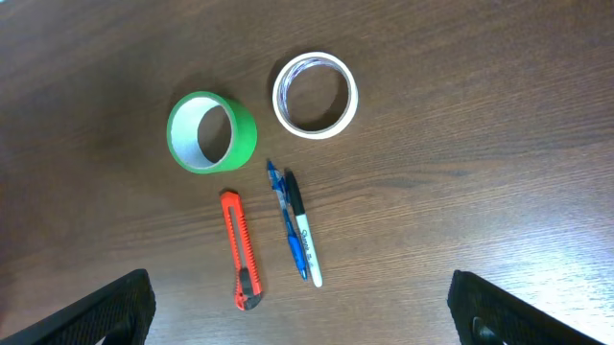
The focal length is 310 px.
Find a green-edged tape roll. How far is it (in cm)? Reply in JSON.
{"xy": [188, 113], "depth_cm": 36.5}
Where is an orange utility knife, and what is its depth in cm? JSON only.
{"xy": [247, 288], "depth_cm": 38.0}
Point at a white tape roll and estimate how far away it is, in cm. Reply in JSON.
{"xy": [308, 60], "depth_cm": 34.0}
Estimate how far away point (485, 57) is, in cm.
31.0
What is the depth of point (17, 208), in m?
0.49
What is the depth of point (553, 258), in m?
0.30
